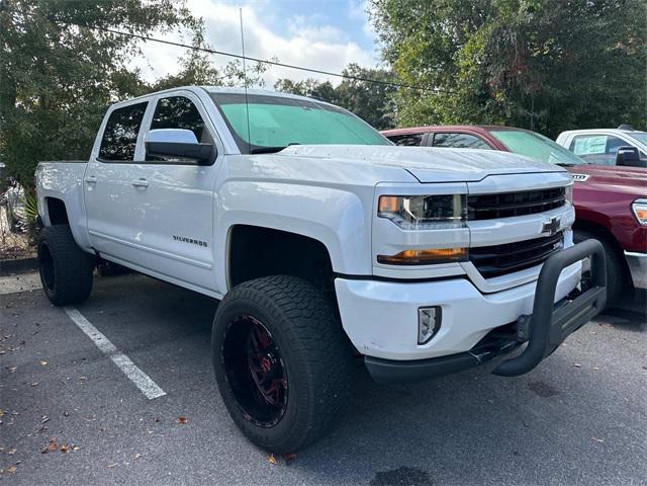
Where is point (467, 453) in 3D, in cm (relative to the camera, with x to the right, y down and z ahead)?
(74, 108, 250)

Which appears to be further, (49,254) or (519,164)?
(49,254)

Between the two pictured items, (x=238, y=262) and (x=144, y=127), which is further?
(x=144, y=127)

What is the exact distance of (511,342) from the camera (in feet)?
7.43

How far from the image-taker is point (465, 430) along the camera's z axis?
8.89ft

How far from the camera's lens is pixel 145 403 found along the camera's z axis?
303 centimetres

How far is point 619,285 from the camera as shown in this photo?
173 inches

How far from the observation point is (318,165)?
7.68ft

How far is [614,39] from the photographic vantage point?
35.0 ft

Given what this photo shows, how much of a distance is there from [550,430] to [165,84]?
8231 millimetres

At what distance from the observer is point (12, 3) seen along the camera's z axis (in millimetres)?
6285

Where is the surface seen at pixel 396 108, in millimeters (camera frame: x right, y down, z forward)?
(2280, -4166, 15070)

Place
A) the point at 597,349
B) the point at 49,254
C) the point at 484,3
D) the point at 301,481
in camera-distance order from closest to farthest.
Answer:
the point at 301,481
the point at 597,349
the point at 49,254
the point at 484,3

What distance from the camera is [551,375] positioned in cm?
337

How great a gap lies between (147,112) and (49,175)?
2.04 m

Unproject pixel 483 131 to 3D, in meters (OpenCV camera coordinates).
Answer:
(1.80, -1.26, 5.45)

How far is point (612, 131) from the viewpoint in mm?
6230

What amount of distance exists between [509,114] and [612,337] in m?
8.35

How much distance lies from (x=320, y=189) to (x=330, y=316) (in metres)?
0.60

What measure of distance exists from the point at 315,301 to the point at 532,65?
421 inches

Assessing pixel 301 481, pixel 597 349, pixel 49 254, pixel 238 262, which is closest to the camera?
pixel 301 481

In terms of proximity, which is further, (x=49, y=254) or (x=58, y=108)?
(x=58, y=108)

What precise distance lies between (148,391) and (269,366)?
116cm
